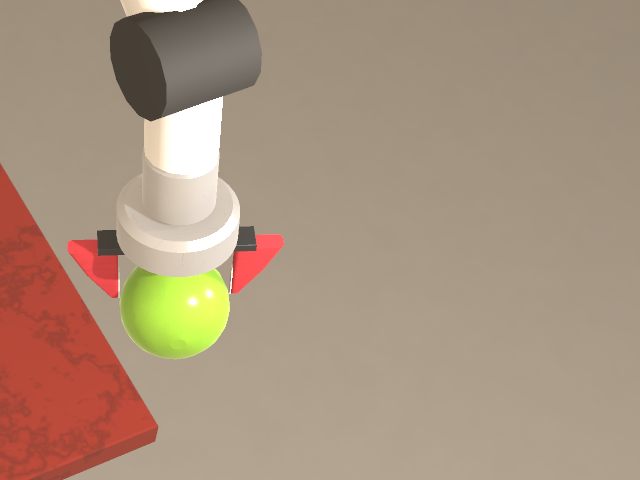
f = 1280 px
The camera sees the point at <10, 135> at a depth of 238 centimetres.
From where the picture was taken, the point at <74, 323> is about 121 centimetres away.
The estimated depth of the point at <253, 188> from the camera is 243 centimetres.
